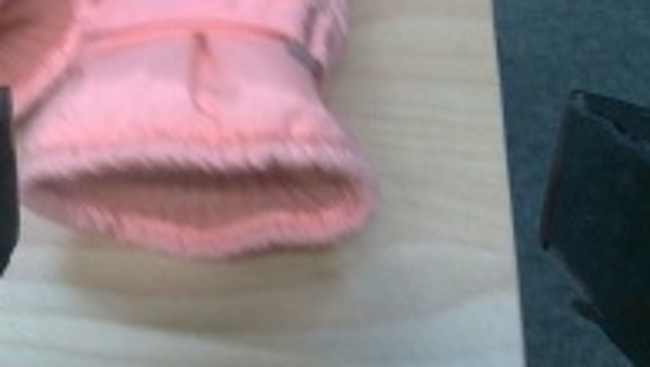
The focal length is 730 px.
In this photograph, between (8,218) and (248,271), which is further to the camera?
(248,271)

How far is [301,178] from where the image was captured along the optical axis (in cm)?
19.9

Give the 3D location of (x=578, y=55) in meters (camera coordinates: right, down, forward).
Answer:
(0.363, -0.190, 1.110)

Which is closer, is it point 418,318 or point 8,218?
point 8,218

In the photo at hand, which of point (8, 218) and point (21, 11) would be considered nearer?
point (8, 218)

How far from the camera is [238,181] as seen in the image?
202 millimetres

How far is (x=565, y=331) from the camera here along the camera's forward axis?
88.8 centimetres

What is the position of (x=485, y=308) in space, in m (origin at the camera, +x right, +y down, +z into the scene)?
(0.043, 0.034, 0.218)

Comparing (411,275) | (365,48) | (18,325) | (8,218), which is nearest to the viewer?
(8,218)

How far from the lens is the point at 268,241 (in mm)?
208

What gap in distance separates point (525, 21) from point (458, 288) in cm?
99.5

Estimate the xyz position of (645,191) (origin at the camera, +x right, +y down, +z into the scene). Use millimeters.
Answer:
(34, 1, 85)

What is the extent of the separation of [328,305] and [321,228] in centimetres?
2.3

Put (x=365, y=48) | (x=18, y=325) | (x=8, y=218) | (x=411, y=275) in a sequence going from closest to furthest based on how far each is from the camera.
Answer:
(x=8, y=218)
(x=18, y=325)
(x=411, y=275)
(x=365, y=48)

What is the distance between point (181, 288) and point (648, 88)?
101.6 centimetres

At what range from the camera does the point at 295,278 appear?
217mm

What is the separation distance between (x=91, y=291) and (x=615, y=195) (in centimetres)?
15.8

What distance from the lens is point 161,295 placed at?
21.0 cm

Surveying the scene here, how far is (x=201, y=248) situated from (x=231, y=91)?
0.055 m

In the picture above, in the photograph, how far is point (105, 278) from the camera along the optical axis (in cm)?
21.1

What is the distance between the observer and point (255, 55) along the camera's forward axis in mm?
189

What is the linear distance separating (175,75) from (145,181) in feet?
0.117

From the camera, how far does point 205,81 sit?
18.2 centimetres
